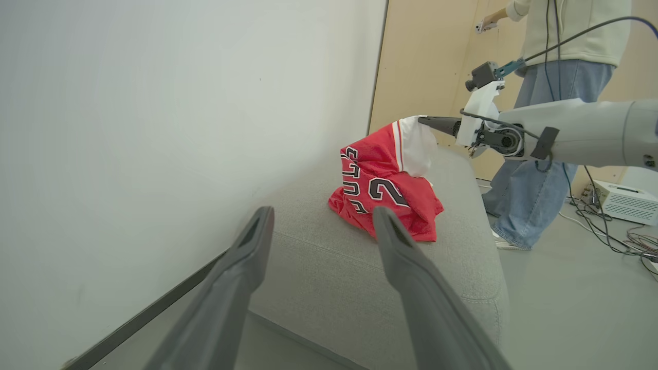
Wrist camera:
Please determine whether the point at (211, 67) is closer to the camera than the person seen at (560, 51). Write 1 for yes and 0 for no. 1
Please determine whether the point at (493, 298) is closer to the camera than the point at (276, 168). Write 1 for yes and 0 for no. 1
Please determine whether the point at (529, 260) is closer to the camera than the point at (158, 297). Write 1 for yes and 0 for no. 0
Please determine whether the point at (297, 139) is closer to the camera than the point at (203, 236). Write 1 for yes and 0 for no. 0
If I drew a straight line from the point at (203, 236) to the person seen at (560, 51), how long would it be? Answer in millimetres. 1320 mm
